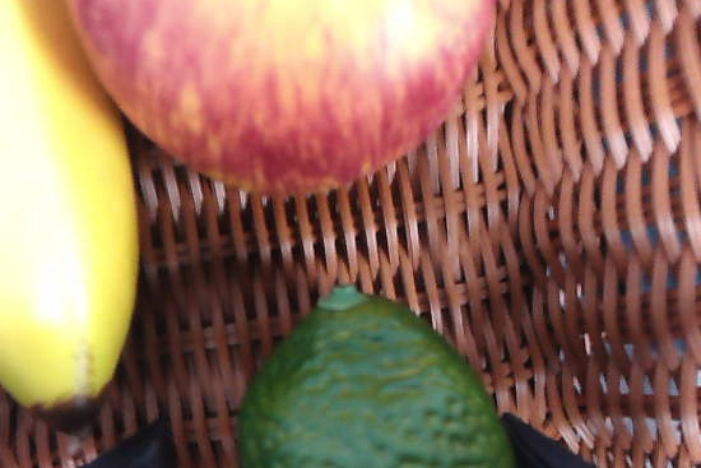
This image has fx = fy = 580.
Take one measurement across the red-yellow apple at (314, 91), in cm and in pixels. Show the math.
Physical span ≈ 5.8 cm
Edges: (107, 91), (460, 91)
Span in the image = 460 − 107 = 353 px
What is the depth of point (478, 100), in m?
0.145
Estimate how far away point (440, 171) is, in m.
0.146
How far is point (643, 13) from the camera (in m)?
0.108
